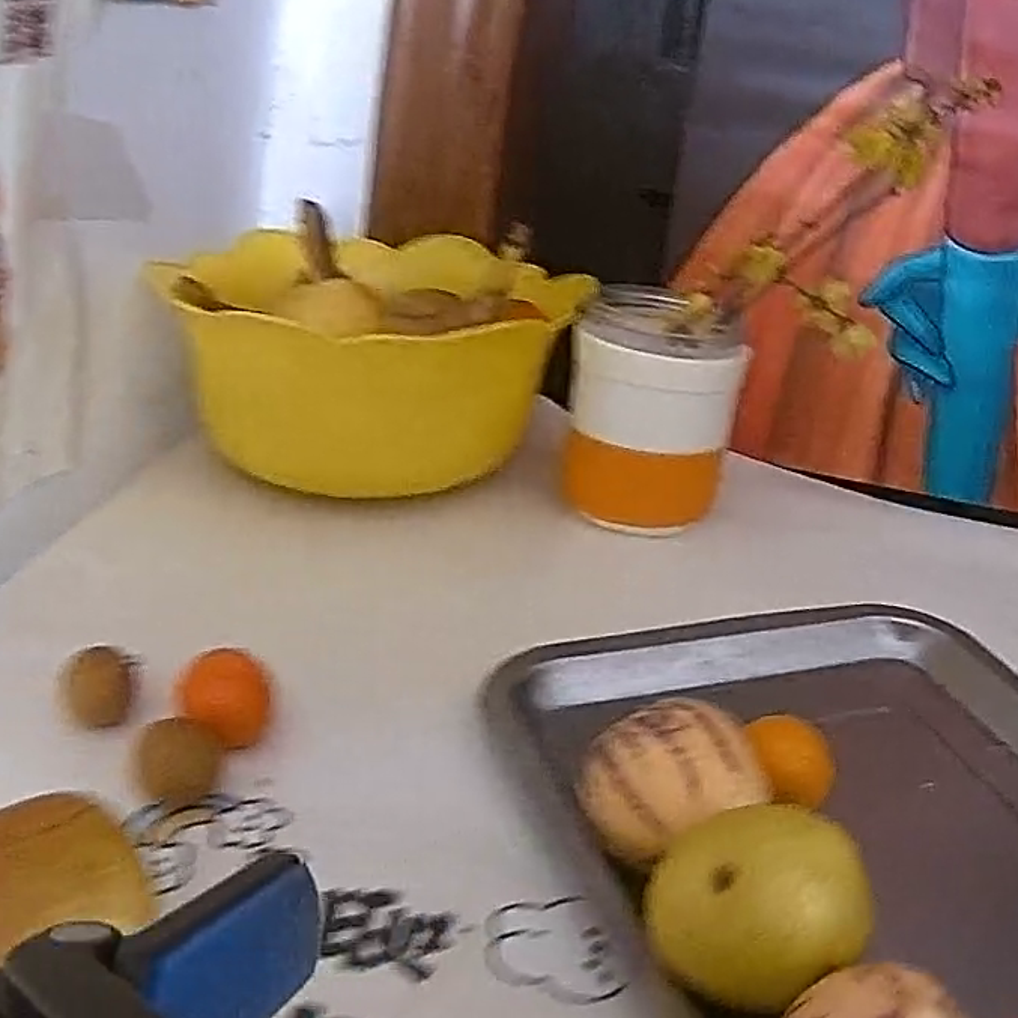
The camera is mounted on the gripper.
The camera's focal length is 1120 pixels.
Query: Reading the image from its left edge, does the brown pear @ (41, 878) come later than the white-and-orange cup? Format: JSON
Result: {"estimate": "no"}
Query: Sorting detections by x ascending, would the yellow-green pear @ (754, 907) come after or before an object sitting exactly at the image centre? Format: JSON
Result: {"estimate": "after"}
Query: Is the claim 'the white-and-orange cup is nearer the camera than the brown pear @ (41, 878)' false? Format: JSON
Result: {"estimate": "yes"}
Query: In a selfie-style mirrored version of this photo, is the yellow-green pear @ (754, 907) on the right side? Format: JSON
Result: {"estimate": "no"}
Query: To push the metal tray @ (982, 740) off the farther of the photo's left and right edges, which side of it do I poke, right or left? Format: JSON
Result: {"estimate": "right"}
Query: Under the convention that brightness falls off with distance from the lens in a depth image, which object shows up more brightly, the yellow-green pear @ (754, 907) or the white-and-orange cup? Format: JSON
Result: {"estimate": "the yellow-green pear"}
